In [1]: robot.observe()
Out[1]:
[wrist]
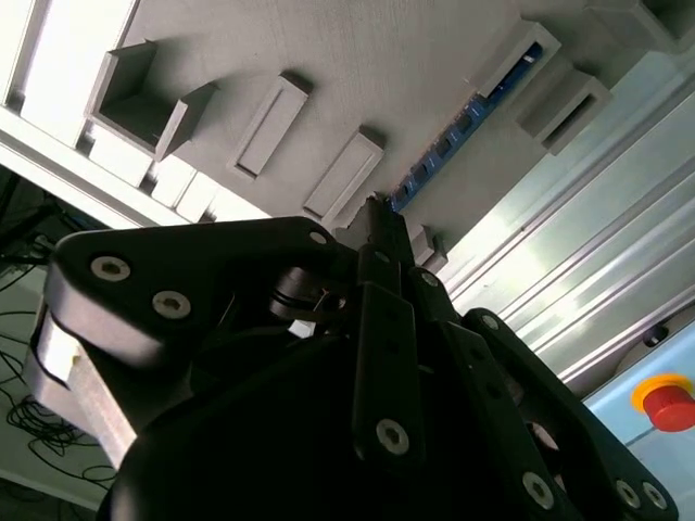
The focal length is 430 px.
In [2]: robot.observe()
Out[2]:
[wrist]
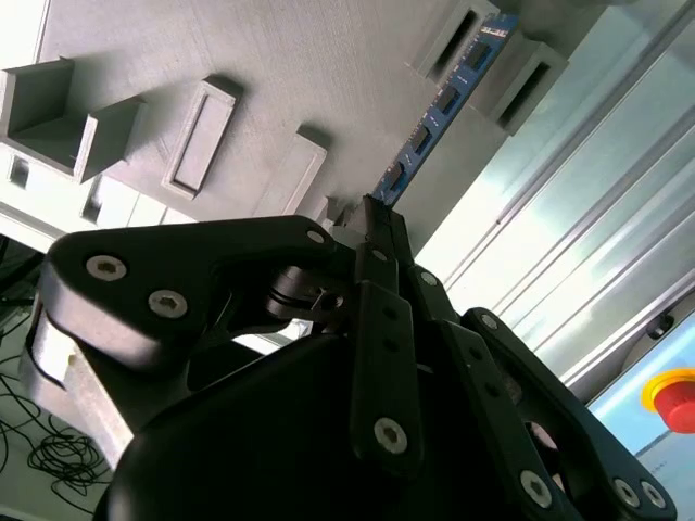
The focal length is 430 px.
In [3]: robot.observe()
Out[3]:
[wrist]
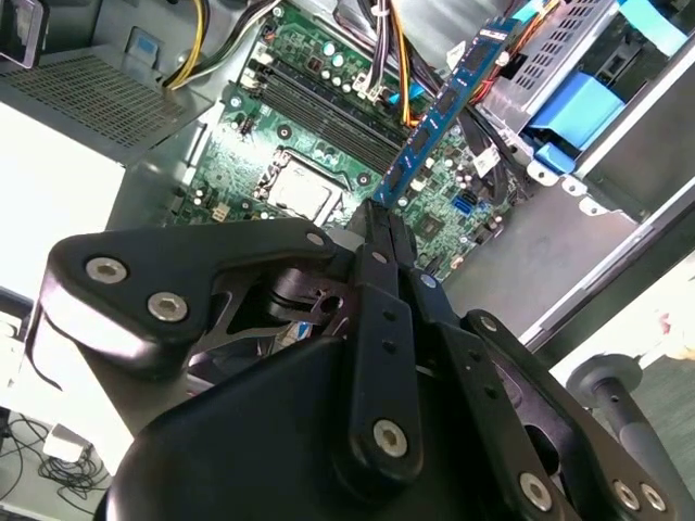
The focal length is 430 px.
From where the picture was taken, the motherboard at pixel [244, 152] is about 35.5 cm away.
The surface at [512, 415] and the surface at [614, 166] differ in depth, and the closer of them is the surface at [512, 415].
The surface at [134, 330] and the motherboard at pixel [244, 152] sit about 31.1 cm from each other.
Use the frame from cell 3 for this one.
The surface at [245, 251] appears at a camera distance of 9.4 cm.
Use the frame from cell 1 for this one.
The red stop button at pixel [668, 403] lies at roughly 26.3 cm from the camera.
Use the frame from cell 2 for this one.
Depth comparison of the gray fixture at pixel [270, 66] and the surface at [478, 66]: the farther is the gray fixture at pixel [270, 66].
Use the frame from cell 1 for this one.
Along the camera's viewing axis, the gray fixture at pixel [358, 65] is 21.1 cm out.
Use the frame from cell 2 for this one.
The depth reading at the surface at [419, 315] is 11.0 cm.
